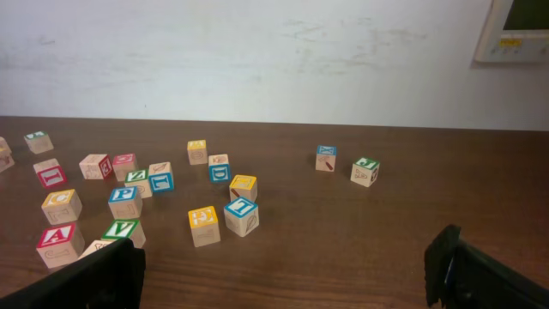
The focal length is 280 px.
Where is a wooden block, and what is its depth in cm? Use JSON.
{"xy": [241, 210], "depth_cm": 33.2}
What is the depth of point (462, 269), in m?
0.077
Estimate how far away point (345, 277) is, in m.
0.287
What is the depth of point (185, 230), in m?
0.347
